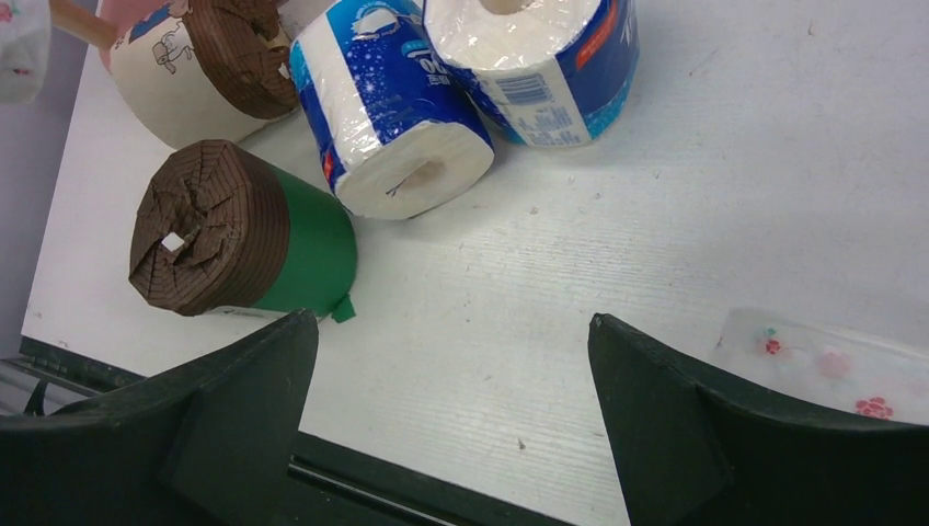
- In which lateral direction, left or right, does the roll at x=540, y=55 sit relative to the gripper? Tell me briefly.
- For alignment with the roll at x=540, y=55, the direction of travel is right.
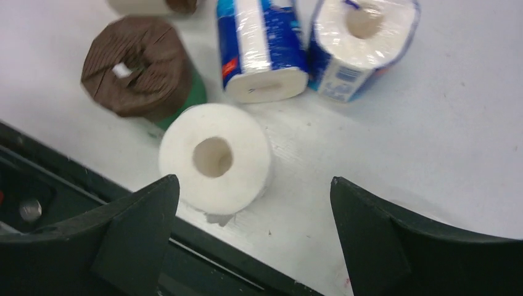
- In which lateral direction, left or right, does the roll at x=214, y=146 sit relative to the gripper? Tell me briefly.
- For alignment with the roll at x=214, y=146, the direction of travel is left.
